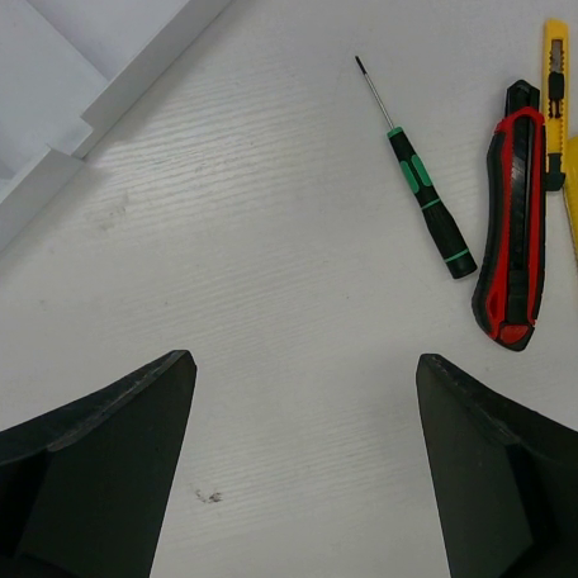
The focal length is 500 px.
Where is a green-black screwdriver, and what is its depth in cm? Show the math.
Pixel: (446, 235)
Opposite edges: (357, 56), (467, 276)
Size in the image = √((467 - 357)² + (276 - 56)²) = 246 px
Actual size ≈ 14.7 cm
Depth = focal length · actual size / size in the image = 500 · 14.7 / 246 = 29.9 cm
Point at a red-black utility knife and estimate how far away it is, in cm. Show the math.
Pixel: (511, 280)
Opposite edges: (503, 345), (529, 84)
Size in the image = √((529 - 503)² + (345 - 84)²) = 262 px
Actual size ≈ 15.5 cm
Depth = focal length · actual size / size in the image = 500 · 15.5 / 262 = 29.6 cm
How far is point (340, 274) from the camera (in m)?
0.308
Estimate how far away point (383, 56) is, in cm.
29.5
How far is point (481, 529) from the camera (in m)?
0.091
